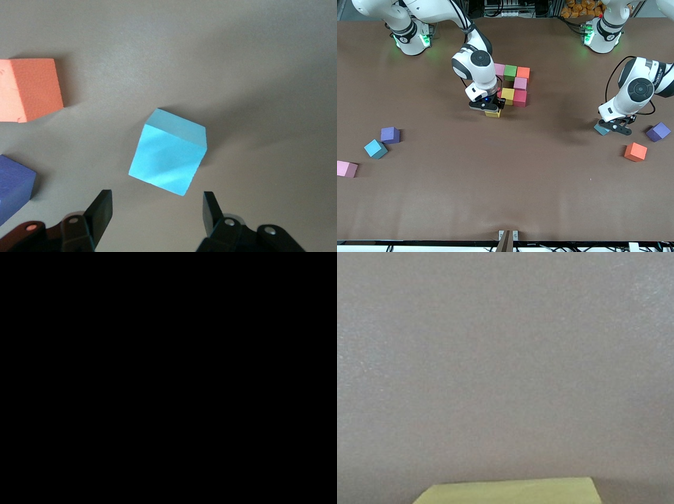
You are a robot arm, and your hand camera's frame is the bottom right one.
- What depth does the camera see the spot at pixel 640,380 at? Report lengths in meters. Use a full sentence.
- The spot at pixel 640,380 lies at roughly 0.183 metres from the camera.
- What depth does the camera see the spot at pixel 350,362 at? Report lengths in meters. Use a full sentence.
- The spot at pixel 350,362 lies at roughly 0.198 metres from the camera.
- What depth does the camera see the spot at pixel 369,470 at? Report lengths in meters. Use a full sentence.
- The spot at pixel 369,470 lies at roughly 0.196 metres from the camera.
